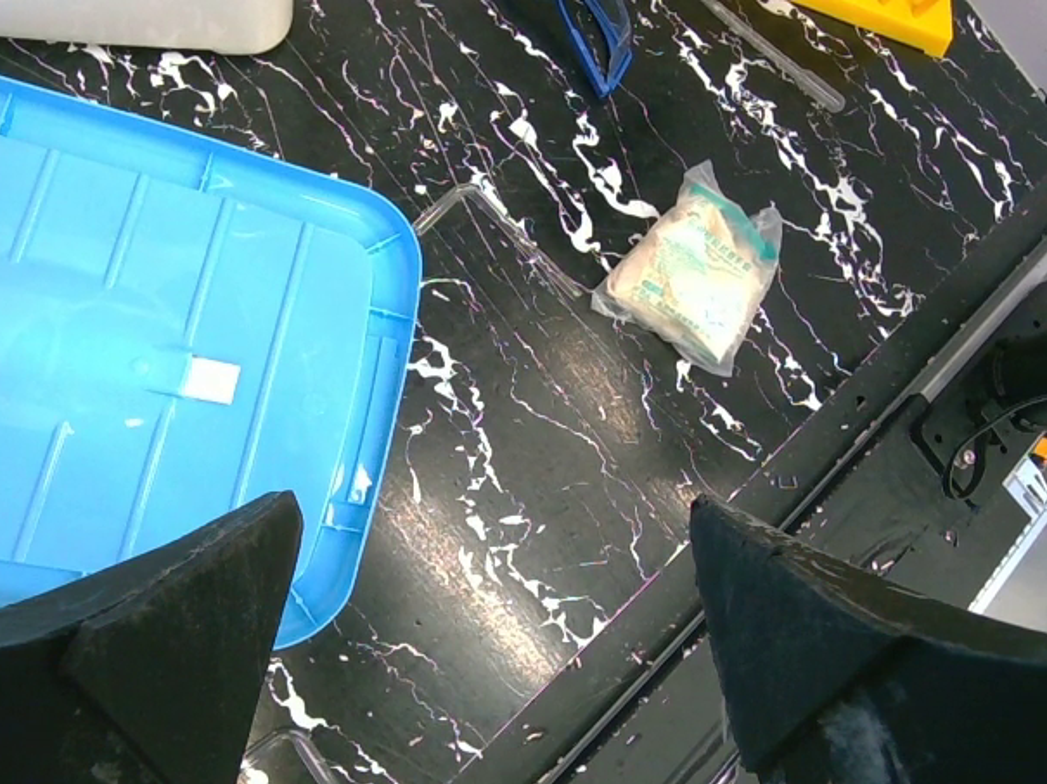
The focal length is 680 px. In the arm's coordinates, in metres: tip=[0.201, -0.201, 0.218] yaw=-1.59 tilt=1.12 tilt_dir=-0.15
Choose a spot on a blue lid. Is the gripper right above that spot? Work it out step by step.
Blue lid: pixel (179, 307)
Spot straight below the gripper: (383, 550)
Gap right in the picture: about -0.107 m
Gap up in the picture: about 0.113 m
Picture right, in the arm's axes = (cos(yaw), sin(yaw)) = (cos(-1.59), sin(-1.59)) = (-0.019, -1.000)
Picture up, in the arm's axes = (-sin(yaw), cos(yaw)) = (1.000, -0.019)
Move = gap right * picture right + gap up * picture up = -0.107 * (-0.019, -1.000) + 0.113 * (1.000, -0.019) = (0.115, 0.105) m
Target = tip + move = (0.201, -0.201) + (0.115, 0.105) = (0.316, -0.096) m
Distance to move = sqrt(0.115^2 + 0.105^2) = 0.156 m
Lined up (within 0.02 m)? 0.156 >= 0.02, so no
